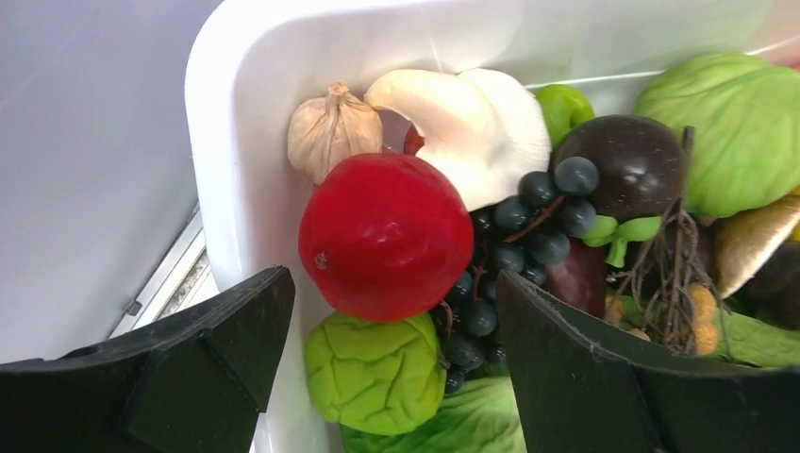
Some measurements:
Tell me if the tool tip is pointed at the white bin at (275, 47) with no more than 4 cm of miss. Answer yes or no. no
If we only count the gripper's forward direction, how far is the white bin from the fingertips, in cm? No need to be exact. 7
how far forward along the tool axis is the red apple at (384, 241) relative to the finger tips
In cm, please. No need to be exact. 1
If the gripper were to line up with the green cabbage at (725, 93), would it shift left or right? right
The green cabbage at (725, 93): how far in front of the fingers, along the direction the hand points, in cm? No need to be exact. 11
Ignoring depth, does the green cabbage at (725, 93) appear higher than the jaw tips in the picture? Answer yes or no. yes
